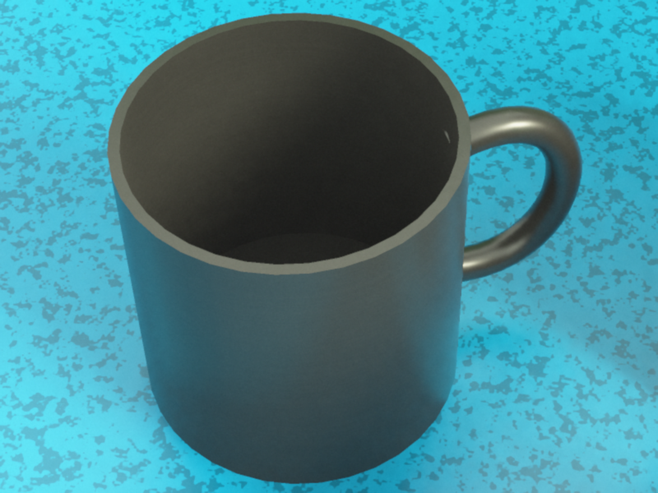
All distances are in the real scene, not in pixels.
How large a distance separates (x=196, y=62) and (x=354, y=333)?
3.45 inches

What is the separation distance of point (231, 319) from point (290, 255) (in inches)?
3.98

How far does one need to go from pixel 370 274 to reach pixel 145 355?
0.307ft

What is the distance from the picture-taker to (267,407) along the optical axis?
0.40 meters

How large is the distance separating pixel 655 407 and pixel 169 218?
5.76 inches

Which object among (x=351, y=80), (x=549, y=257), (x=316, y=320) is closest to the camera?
(x=316, y=320)

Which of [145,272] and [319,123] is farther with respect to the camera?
[319,123]

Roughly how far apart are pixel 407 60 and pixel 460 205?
47mm

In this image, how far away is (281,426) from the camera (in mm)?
409

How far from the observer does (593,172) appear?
0.50 m

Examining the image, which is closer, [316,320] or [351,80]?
[316,320]

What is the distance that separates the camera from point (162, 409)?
0.44m

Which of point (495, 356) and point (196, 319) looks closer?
point (196, 319)

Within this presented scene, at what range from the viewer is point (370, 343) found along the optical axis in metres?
0.39

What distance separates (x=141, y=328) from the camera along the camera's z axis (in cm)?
42.6

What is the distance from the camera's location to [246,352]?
0.39m

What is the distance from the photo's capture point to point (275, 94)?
0.44m

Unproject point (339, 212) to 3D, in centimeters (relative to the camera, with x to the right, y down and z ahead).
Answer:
(0.3, -1.0, 47.3)

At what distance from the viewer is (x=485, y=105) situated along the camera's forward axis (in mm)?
522

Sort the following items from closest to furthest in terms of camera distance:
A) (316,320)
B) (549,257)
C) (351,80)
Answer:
(316,320)
(351,80)
(549,257)

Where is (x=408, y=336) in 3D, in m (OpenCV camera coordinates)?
(0.020, 0.023, 0.396)

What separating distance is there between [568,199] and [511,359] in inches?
2.03

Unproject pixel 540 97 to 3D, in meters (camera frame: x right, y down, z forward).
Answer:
(0.070, -0.049, 0.524)
